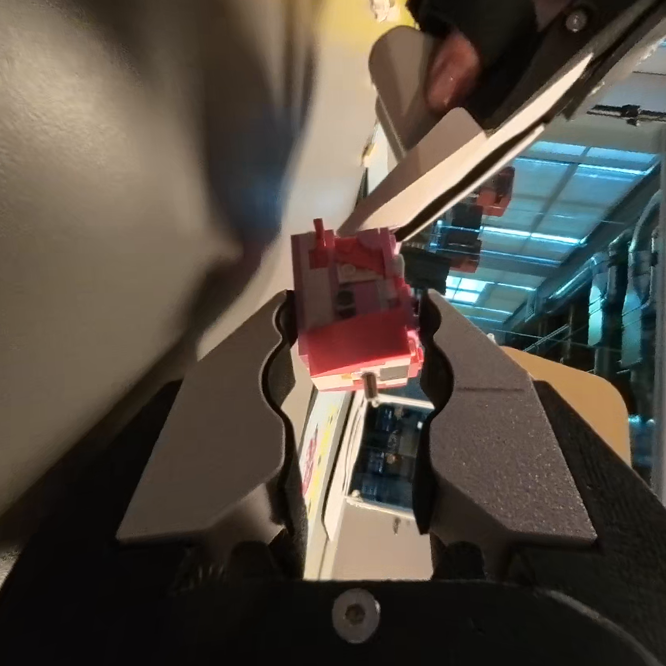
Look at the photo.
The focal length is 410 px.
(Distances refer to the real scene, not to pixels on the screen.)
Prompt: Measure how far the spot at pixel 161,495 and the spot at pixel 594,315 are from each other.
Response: About 531.3 cm.

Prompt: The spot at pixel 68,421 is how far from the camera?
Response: About 8.0 cm.

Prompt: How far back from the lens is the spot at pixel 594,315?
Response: About 444.9 cm.

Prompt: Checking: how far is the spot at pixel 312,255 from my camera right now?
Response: About 14.3 cm.

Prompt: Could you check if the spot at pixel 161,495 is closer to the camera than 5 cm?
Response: No.

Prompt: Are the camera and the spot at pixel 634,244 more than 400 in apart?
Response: No.

